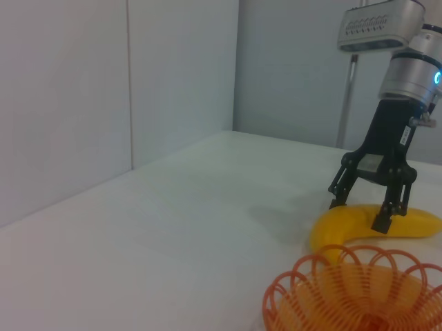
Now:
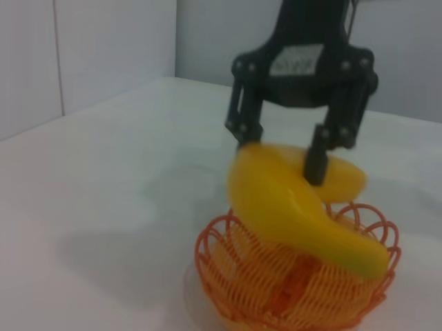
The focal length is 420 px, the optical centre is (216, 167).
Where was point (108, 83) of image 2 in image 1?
[172, 138]
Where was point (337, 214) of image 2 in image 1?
[404, 273]
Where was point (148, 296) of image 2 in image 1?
out of view
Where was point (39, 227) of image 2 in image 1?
[113, 276]
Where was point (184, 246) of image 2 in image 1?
[247, 300]
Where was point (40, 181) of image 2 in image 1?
[113, 232]
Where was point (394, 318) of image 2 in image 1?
out of view
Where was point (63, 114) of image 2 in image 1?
[132, 168]
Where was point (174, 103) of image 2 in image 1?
[233, 157]
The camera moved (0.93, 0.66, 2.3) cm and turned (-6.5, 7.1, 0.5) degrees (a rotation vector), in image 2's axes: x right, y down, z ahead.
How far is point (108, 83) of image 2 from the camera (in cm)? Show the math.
In image 1: (172, 138)
Lens distortion: small
Corrected for the turn = (172, 138) rotated by (6.5, -7.1, -0.5) degrees = (117, 89)
Parallax in x = 117 - 108 = 9 px, too small to triangulate
Depth by eye: about 72.9 cm
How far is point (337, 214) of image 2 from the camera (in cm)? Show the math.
In image 1: (404, 273)
Lens distortion: small
Corrected for the turn = (404, 273) rotated by (6.5, -7.1, -0.5) degrees = (342, 219)
Parallax in x = 342 - 337 = 5 px, too small to triangulate
Depth by eye: about 37.2 cm
